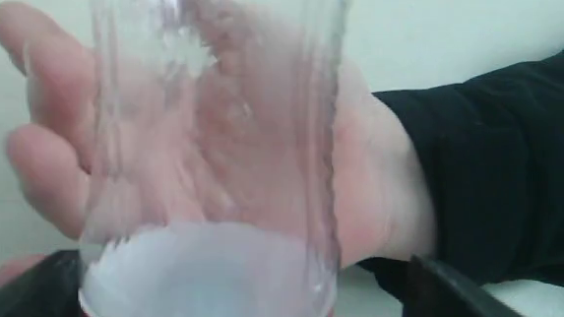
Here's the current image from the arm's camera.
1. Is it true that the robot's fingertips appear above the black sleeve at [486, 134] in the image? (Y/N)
N
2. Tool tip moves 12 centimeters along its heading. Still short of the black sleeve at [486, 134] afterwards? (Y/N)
N
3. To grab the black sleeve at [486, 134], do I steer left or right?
right
